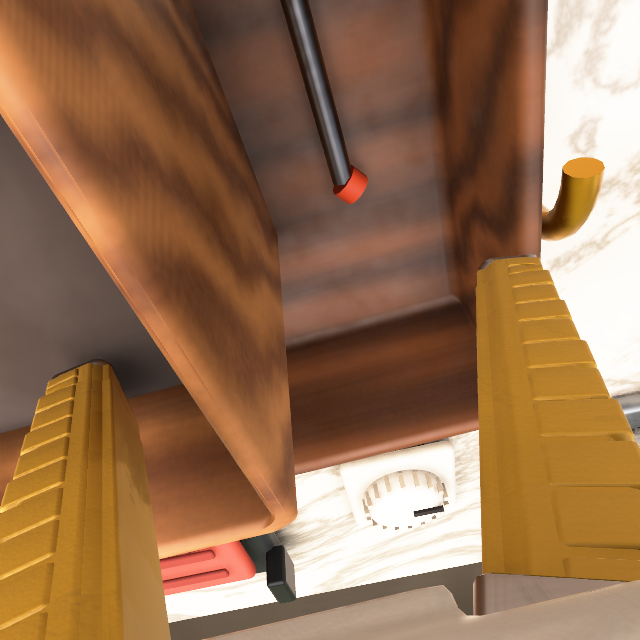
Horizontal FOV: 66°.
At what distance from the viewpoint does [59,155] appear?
7.7cm

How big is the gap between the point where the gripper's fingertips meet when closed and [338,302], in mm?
165

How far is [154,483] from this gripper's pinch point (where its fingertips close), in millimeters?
73

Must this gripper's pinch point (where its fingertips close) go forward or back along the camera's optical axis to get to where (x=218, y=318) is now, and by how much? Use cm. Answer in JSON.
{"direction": "back", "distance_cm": 4.0}

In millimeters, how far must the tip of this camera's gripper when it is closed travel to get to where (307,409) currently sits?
142

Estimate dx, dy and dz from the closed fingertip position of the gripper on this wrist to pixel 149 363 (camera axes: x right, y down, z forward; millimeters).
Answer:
(-53, 6, 5)

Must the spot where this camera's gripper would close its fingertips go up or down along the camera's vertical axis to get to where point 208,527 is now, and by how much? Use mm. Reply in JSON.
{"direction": "down", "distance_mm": 58}

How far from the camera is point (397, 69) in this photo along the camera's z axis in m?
0.242

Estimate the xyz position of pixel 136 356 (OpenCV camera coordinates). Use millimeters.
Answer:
(-63, 13, 171)

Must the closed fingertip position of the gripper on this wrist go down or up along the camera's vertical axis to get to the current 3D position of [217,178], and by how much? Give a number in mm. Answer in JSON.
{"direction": "up", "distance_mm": 58}

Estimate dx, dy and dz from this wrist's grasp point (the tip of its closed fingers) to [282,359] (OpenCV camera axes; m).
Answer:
(-0.009, 0.007, 0.031)

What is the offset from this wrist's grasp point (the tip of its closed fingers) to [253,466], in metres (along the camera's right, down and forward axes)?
(-0.011, 0.031, -0.034)

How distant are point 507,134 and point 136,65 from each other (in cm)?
12.4

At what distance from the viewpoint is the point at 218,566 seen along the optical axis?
47.0cm

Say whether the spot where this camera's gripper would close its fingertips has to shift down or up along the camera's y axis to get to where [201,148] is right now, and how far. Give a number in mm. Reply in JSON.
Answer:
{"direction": "up", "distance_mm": 65}

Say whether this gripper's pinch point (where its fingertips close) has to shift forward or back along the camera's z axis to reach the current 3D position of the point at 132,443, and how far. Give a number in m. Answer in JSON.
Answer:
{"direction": "back", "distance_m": 0.029}

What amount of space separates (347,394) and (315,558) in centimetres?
36.7

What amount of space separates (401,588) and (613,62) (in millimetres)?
1951

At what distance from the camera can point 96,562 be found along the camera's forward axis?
0.079 metres

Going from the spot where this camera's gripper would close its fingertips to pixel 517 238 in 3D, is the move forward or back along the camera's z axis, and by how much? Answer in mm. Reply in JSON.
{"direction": "forward", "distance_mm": 27}
